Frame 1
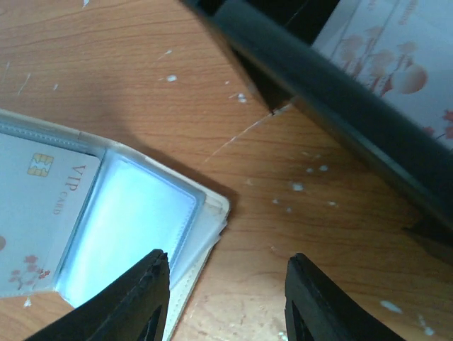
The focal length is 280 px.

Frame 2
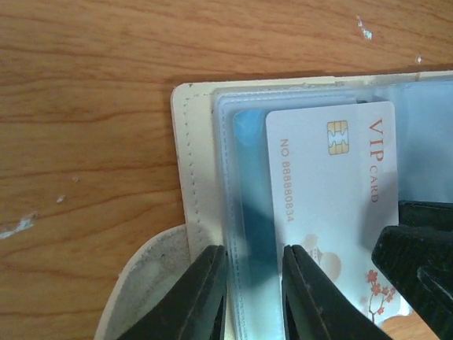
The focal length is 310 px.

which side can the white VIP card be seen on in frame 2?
Right.

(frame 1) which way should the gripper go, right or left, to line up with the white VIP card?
Left.

